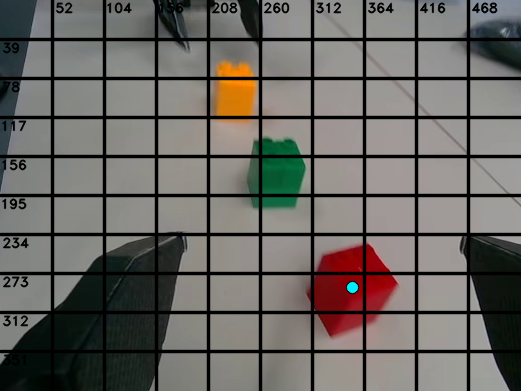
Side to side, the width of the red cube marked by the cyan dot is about 5 centimeters.
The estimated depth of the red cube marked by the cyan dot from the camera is 20 centimeters.
